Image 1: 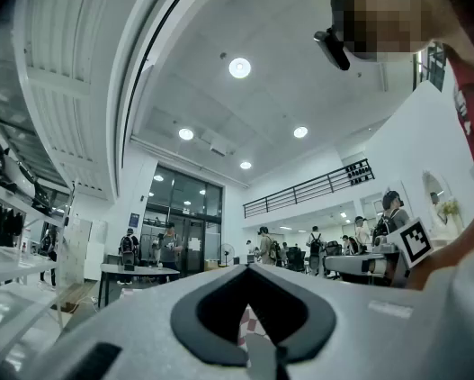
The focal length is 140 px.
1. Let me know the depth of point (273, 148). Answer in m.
6.11 meters
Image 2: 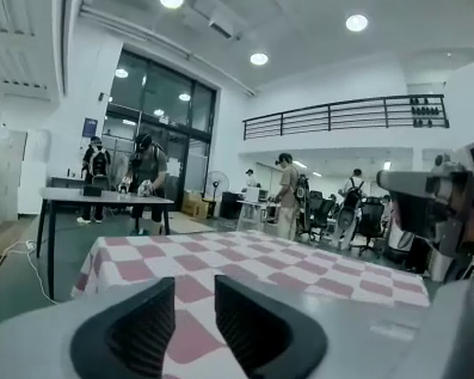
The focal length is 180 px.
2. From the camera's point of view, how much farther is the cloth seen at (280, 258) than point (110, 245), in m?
0.16 meters
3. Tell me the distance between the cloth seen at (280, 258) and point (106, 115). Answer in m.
4.78 meters
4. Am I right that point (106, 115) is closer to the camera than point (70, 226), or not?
Nope
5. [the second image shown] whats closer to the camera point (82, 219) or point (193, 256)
Point (193, 256)
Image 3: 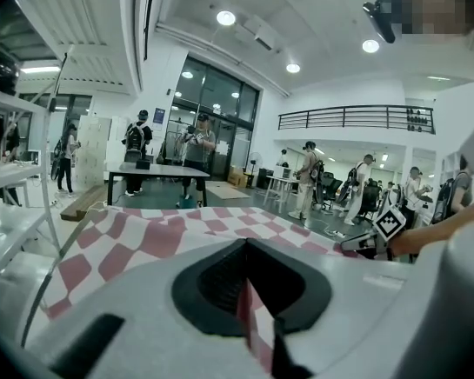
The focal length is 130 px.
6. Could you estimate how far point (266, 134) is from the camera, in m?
5.58 meters
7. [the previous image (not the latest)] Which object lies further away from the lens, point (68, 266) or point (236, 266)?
Point (68, 266)
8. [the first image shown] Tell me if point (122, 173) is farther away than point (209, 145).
Nope
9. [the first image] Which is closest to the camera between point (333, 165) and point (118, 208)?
Point (118, 208)
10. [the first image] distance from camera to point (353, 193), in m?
3.60 meters
